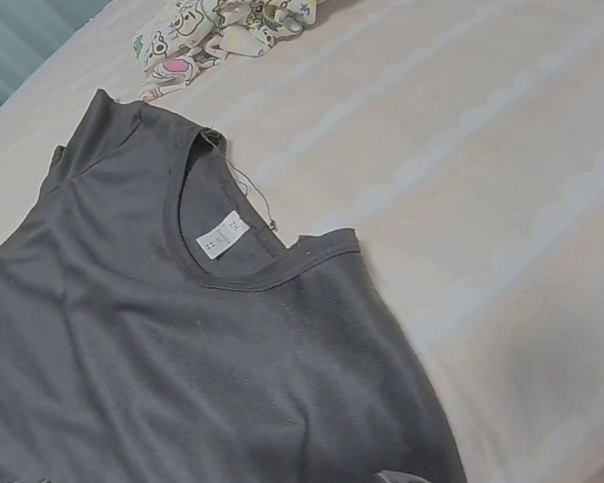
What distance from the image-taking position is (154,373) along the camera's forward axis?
0.590 ft

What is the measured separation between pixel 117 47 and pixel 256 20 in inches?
16.02

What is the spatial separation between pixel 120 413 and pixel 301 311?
122 millimetres

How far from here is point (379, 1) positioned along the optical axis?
0.331m

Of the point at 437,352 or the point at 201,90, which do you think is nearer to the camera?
the point at 437,352

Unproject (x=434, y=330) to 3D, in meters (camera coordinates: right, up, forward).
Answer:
(0.062, -0.039, 0.160)

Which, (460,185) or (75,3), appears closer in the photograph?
(460,185)

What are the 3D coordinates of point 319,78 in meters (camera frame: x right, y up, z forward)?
(0.018, 0.133, 0.289)

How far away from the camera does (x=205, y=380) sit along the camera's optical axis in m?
0.169

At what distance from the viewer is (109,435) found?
0.537ft

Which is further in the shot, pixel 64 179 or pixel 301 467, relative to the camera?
pixel 64 179

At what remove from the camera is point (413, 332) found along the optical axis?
0.162 metres

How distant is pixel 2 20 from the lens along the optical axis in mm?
982

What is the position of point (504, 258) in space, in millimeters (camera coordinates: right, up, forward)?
(98, -5, 168)

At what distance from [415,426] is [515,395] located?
0.150 feet

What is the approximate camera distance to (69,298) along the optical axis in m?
0.235

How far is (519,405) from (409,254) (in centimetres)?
8.6

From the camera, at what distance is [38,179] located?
15.88 inches

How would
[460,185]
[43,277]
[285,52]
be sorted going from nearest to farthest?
[460,185] → [43,277] → [285,52]

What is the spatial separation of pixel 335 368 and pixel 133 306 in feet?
0.463

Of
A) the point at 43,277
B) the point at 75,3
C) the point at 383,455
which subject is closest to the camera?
the point at 383,455

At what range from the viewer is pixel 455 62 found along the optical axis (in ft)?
0.823

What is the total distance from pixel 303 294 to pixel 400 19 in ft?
0.888
